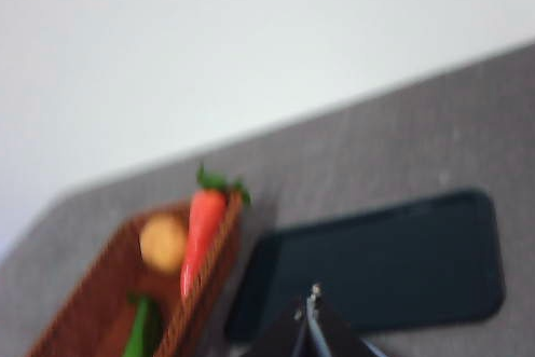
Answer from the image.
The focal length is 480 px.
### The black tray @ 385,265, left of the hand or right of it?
right

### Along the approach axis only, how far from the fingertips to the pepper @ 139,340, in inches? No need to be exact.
approximately 12 in

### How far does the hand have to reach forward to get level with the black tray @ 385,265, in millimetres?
approximately 310 mm

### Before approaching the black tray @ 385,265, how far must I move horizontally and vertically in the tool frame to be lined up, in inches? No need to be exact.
3 in to the right / 6 in down

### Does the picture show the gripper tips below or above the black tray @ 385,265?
below

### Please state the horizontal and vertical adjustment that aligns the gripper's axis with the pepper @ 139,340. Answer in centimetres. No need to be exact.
17 cm to the left / 22 cm down

